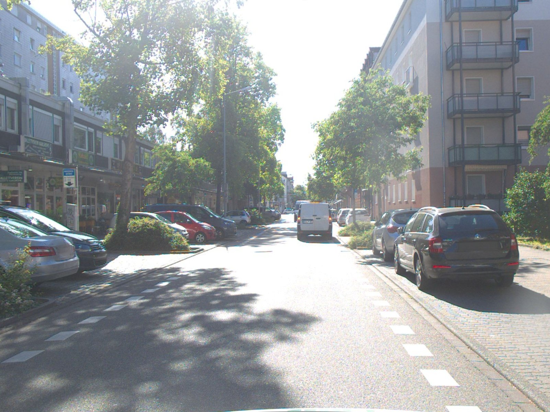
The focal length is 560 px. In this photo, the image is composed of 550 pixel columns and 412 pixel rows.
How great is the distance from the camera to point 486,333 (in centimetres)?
683

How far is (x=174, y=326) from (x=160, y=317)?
0.86m

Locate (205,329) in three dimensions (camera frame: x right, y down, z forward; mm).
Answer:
(-911, 1542, 7318)

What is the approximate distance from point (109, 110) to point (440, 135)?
66.6 feet

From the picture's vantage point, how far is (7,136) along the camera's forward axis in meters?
26.1

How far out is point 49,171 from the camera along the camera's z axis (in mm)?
28507

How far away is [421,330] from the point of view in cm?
700

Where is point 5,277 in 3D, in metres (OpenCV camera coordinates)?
(-4.42, 1.13, 9.34)

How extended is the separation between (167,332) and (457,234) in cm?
514

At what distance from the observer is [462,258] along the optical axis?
9.41 meters

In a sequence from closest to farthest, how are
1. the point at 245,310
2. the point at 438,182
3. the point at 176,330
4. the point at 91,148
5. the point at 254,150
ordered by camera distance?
the point at 176,330 < the point at 245,310 < the point at 438,182 < the point at 91,148 < the point at 254,150

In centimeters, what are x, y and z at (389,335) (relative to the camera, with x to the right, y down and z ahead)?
(139, 150, 669)

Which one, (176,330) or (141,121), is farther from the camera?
(141,121)

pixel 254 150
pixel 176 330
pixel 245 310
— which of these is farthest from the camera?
pixel 254 150

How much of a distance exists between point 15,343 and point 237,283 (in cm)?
523

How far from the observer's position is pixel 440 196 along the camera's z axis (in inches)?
1303

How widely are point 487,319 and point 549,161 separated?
38.5ft

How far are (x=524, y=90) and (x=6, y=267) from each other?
31.4 m

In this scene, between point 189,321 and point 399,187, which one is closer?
point 189,321

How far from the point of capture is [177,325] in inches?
299

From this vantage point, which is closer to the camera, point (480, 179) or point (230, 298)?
point (230, 298)

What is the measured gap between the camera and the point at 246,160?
52.3 m

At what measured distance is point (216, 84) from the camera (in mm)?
23439
